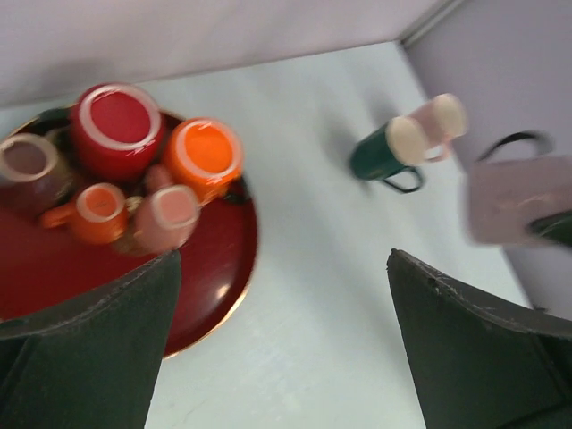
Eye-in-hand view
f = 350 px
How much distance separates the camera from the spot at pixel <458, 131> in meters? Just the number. 0.622
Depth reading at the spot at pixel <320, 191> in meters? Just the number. 0.559
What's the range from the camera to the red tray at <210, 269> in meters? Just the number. 0.437
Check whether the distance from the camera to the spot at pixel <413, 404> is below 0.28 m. No
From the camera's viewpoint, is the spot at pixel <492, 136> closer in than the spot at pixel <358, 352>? No
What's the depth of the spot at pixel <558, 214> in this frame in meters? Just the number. 0.295
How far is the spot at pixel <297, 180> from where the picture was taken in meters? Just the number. 0.543
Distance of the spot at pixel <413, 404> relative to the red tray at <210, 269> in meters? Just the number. 0.394
